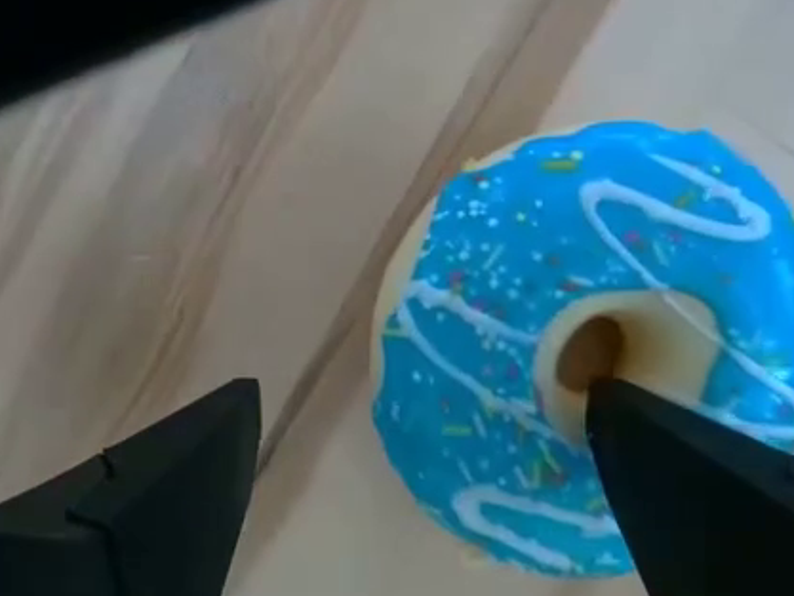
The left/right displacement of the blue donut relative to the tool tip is 29 millimeters right.
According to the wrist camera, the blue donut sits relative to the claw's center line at 36 millimeters up.
